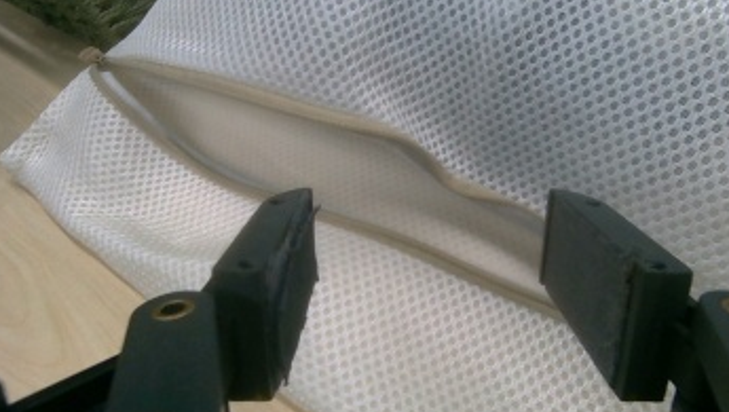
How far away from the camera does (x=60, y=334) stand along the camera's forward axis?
20.2 centimetres

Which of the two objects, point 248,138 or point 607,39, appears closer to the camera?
point 607,39

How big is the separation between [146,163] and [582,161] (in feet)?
0.64

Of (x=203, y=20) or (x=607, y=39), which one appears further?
(x=203, y=20)

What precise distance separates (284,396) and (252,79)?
0.13 meters

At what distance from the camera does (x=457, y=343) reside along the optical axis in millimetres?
163

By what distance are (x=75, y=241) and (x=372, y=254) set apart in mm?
148

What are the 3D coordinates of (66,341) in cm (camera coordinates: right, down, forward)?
(-12.4, 5.6, 20.0)

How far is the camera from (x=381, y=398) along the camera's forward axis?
15.9 centimetres

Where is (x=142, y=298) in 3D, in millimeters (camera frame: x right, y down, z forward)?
(-95, 40, 203)

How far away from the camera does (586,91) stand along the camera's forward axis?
0.15m

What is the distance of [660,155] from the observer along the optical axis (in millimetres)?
140

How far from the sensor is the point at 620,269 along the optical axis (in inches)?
2.85

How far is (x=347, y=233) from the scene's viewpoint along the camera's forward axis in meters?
0.19

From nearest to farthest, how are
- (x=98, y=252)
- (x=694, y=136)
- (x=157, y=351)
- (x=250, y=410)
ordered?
(x=157, y=351), (x=694, y=136), (x=250, y=410), (x=98, y=252)

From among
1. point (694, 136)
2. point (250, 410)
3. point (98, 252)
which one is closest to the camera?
point (694, 136)

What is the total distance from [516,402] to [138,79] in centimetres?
22.1

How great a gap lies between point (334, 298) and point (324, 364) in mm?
24

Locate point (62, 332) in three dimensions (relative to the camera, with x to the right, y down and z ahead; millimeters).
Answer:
(-128, 54, 202)

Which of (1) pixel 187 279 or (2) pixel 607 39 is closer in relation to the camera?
(2) pixel 607 39

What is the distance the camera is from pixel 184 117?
224mm

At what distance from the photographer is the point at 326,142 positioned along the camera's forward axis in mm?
194

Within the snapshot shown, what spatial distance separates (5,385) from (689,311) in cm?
23.9
